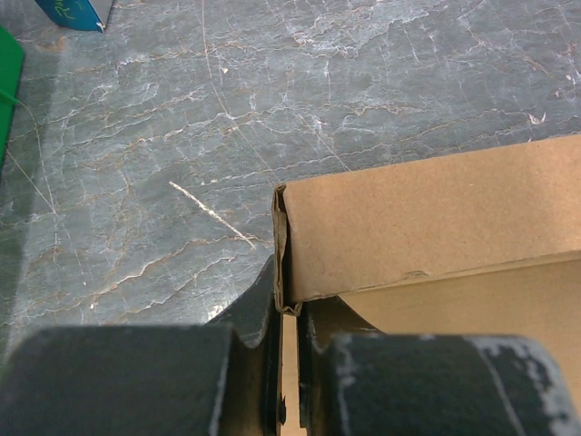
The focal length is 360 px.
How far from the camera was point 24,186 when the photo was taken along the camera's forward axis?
225 millimetres

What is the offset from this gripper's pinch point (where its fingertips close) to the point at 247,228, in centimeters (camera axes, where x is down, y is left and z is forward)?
(-1.4, 2.8, 7.0)

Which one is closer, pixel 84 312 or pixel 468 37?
pixel 84 312

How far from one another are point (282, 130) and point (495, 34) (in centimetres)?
16.6

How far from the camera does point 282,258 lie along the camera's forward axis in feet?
0.293

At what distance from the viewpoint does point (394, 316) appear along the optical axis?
0.204 metres

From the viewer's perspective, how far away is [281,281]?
0.088 m

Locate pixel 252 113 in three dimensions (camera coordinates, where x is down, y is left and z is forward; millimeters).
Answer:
(-69, 29, 235)

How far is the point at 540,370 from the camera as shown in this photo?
0.103ft

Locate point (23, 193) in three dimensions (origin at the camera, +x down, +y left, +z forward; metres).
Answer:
(-0.016, 0.174, 0.224)

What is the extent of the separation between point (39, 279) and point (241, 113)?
16.1 cm

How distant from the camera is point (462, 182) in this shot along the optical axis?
8.7cm

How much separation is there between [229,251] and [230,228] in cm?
1.4

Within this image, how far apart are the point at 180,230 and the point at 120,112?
9.2 centimetres

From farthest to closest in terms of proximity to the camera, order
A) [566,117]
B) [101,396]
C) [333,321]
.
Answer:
1. [566,117]
2. [333,321]
3. [101,396]

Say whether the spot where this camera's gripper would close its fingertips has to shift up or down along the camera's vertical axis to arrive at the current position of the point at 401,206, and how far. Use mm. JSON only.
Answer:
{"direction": "up", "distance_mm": 22}

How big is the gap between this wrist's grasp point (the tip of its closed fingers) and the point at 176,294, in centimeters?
9.6

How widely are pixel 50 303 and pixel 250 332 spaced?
19.5 centimetres

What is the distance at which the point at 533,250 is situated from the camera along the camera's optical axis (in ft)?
0.263

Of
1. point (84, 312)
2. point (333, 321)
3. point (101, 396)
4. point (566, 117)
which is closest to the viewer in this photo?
point (101, 396)

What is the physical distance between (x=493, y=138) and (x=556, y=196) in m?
0.168

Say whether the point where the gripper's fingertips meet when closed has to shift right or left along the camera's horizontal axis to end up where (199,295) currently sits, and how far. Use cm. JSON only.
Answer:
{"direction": "left", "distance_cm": 5.5}

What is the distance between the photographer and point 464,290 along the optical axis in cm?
20.7

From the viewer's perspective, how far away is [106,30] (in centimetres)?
24.9

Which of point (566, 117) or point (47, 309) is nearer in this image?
point (47, 309)

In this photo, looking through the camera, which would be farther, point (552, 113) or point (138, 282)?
point (552, 113)

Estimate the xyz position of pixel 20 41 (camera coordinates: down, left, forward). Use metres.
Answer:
(-0.124, 0.193, 0.248)
